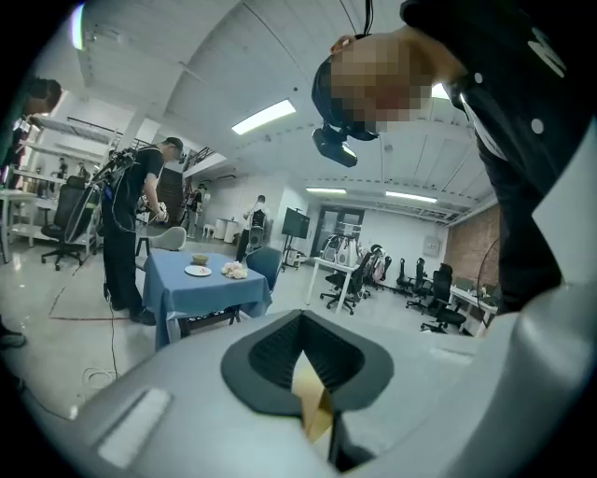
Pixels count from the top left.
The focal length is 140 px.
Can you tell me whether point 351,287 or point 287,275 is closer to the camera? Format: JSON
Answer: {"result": "point 351,287"}
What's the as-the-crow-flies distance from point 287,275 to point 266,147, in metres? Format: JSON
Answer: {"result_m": 2.93}
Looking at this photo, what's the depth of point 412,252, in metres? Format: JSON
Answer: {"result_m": 3.89}
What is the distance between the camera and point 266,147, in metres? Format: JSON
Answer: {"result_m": 2.54}
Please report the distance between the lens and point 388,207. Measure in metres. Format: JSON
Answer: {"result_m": 4.13}
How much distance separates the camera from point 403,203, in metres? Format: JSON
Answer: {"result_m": 3.47}
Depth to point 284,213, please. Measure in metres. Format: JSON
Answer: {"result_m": 3.94}
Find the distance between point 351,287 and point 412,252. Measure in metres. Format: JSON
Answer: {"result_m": 3.45}
